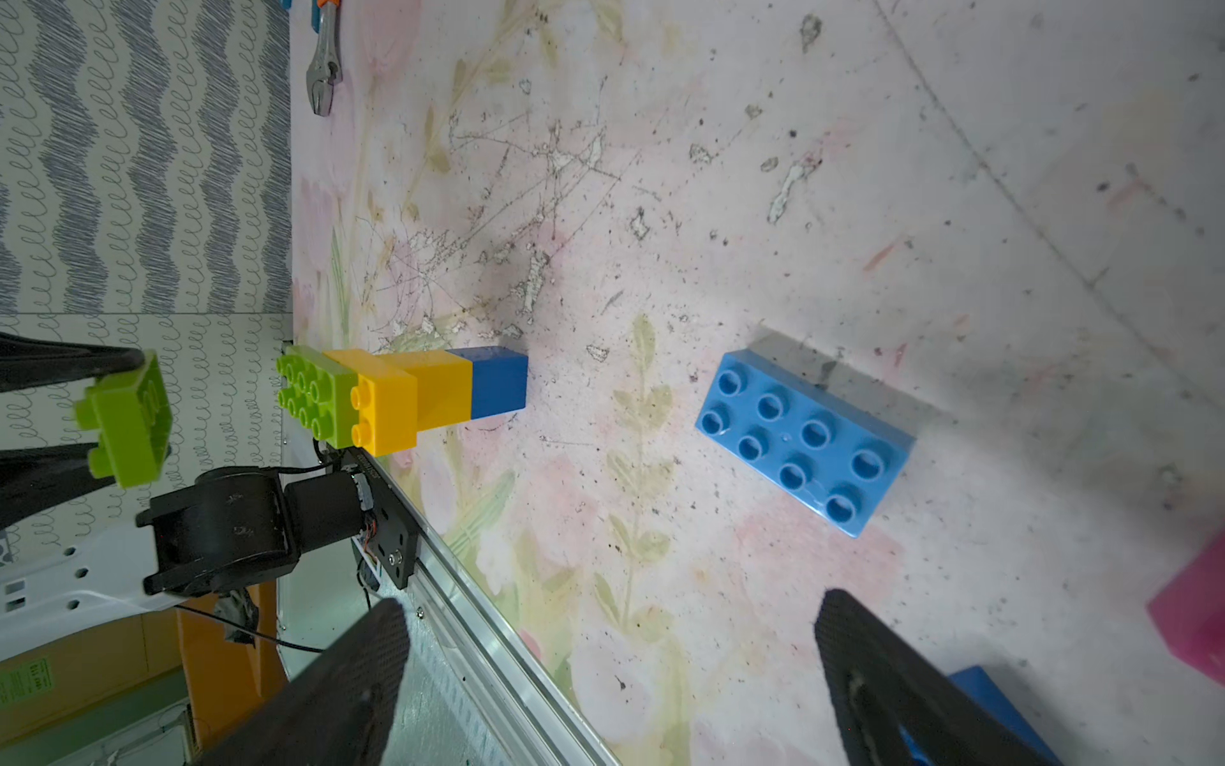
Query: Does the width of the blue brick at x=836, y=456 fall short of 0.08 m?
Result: Yes.
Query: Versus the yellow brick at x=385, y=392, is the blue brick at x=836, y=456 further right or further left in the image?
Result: right
